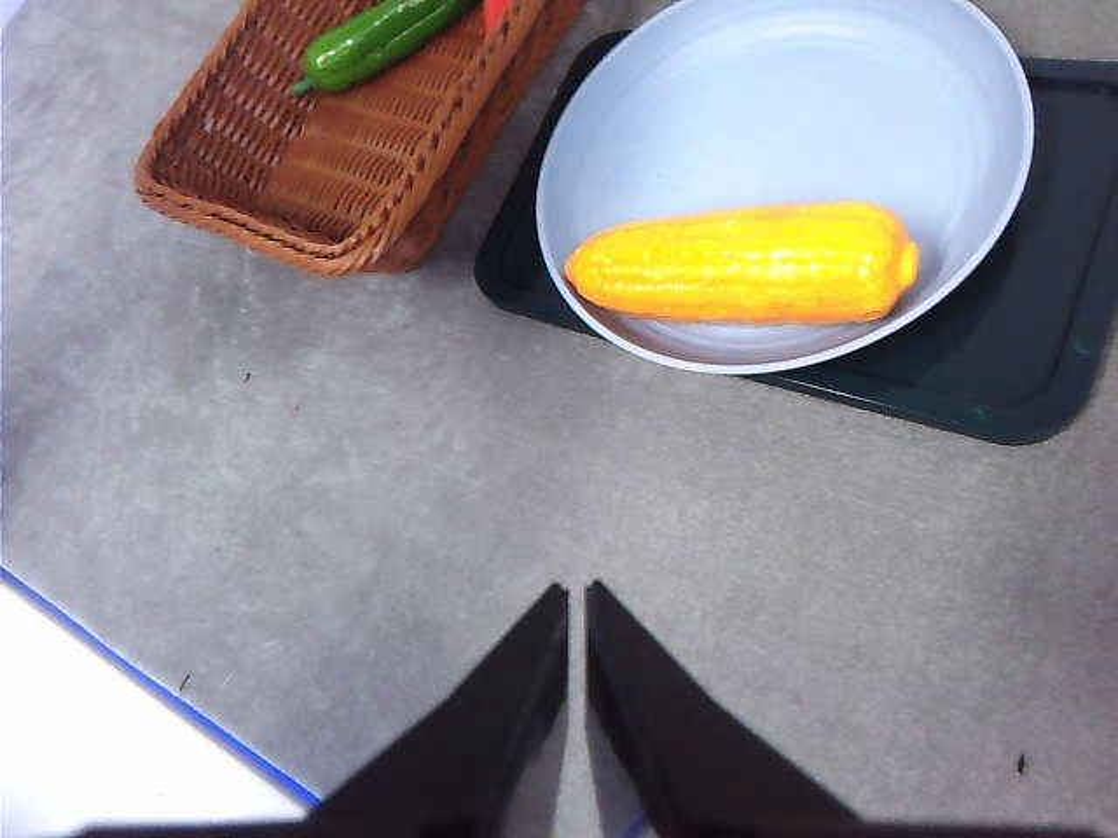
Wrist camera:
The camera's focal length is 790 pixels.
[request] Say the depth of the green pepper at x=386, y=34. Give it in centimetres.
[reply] 45.9 centimetres.
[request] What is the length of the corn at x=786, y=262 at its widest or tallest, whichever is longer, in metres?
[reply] 0.137 metres.
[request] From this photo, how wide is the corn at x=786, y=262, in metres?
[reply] 0.042 metres.
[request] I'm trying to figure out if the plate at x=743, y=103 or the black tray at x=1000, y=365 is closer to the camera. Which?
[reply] The black tray.
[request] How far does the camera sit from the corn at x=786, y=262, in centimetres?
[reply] 28.8 centimetres.
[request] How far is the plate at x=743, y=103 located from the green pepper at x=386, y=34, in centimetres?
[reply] 22.0 centimetres.
